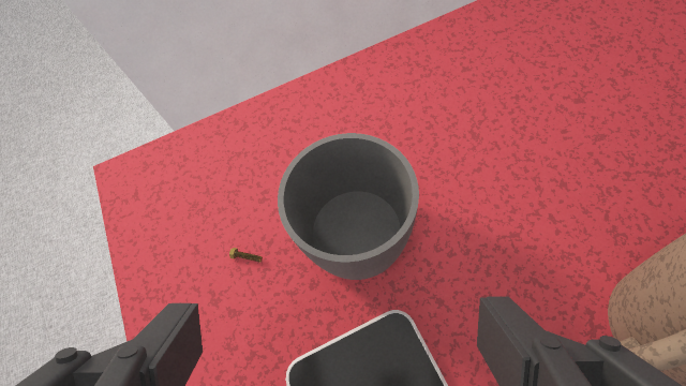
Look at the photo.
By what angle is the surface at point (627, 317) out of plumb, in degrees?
~5°
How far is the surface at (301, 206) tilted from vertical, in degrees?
~6°
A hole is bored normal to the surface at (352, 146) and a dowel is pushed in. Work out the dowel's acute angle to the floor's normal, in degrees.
~89°
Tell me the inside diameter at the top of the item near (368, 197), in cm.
~7 centimeters
